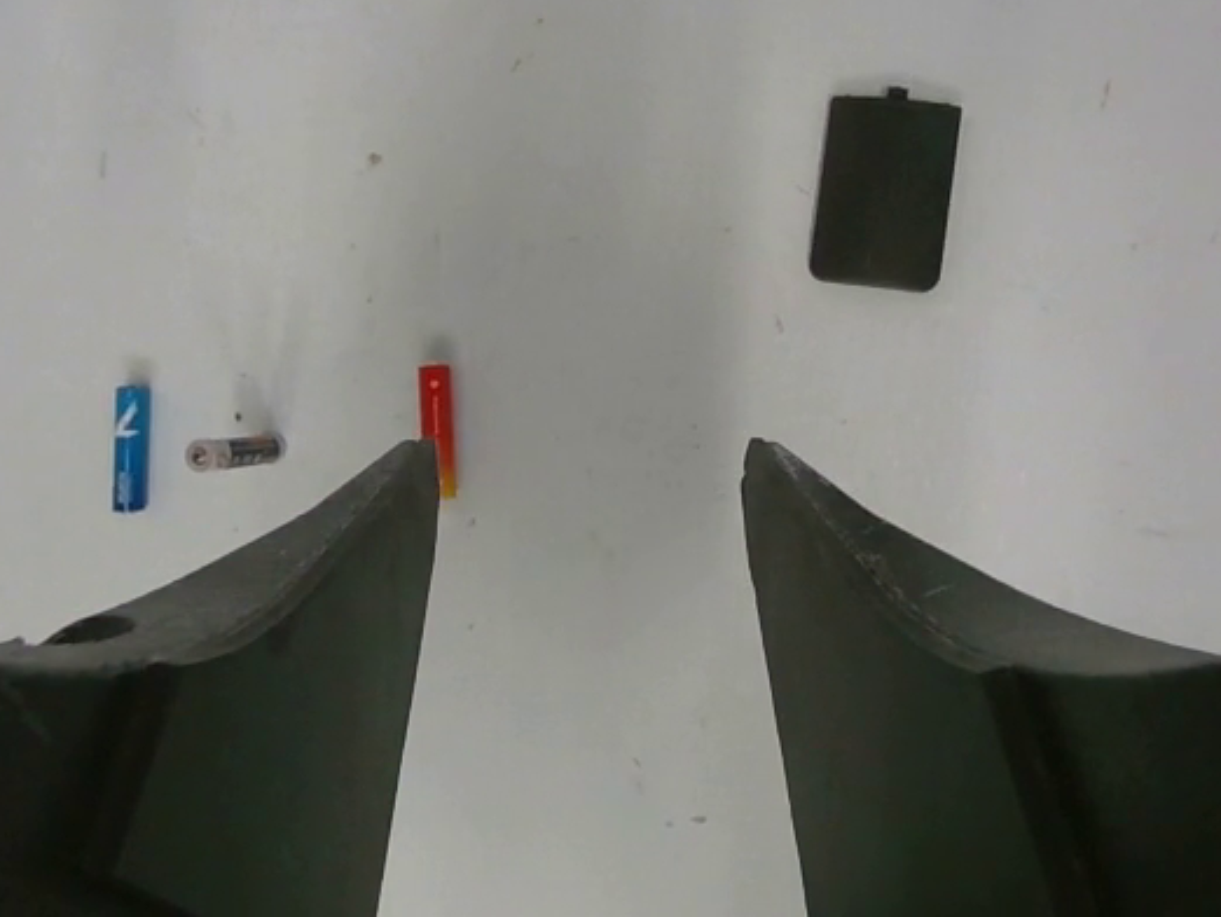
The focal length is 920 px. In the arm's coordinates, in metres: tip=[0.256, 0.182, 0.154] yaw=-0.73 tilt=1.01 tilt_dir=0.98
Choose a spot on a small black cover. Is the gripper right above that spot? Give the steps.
Small black cover: pixel (890, 146)
Spot straight below the gripper: (690, 463)
Error right in the picture: about 0.063 m
Error up in the picture: about 0.095 m
Picture right, in the arm's axes = (cos(yaw), sin(yaw)) = (cos(-0.73), sin(-0.73)) = (0.745, -0.667)
Picture up, in the arm's axes = (-sin(yaw), cos(yaw)) = (0.667, 0.745)
Move = error right * picture right + error up * picture up = 0.063 * (0.745, -0.667) + 0.095 * (0.667, 0.745) = (0.110, 0.029) m
Goal = tip + move = (0.256, 0.182) + (0.110, 0.029) = (0.366, 0.211) m
Length of the move = sqrt(0.110^2 + 0.029^2) = 0.114 m
Lined up (within 0.02 m)? 0.114 >= 0.02, so no
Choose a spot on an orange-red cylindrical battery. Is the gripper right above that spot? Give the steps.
Orange-red cylindrical battery: pixel (436, 396)
Spot straight below the gripper: (690, 463)
Error right in the picture: about -0.080 m
Error up in the picture: about 0.021 m
Picture right, in the arm's axes = (cos(yaw), sin(yaw)) = (cos(-0.73), sin(-0.73)) = (0.745, -0.667)
Picture up, in the arm's axes = (-sin(yaw), cos(yaw)) = (0.667, 0.745)
Move = error right * picture right + error up * picture up = -0.080 * (0.745, -0.667) + 0.021 * (0.667, 0.745) = (-0.046, 0.069) m
Goal = tip + move = (0.256, 0.182) + (-0.046, 0.069) = (0.210, 0.251) m
Length of the move = sqrt((-0.046)^2 + 0.069^2) = 0.083 m
Lined up (within 0.02 m)? 0.083 >= 0.02, so no
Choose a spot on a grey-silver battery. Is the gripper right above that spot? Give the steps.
Grey-silver battery: pixel (207, 454)
Spot straight below the gripper: (690, 463)
Error right in the picture: about -0.151 m
Error up in the picture: about 0.003 m
Picture right, in the arm's axes = (cos(yaw), sin(yaw)) = (cos(-0.73), sin(-0.73)) = (0.745, -0.667)
Picture up, in the arm's axes = (-sin(yaw), cos(yaw)) = (0.667, 0.745)
Move = error right * picture right + error up * picture up = -0.151 * (0.745, -0.667) + 0.003 * (0.667, 0.745) = (-0.110, 0.103) m
Goal = tip + move = (0.256, 0.182) + (-0.110, 0.103) = (0.146, 0.285) m
Length of the move = sqrt((-0.110)^2 + 0.103^2) = 0.151 m
Lined up (within 0.02 m)? 0.151 >= 0.02, so no
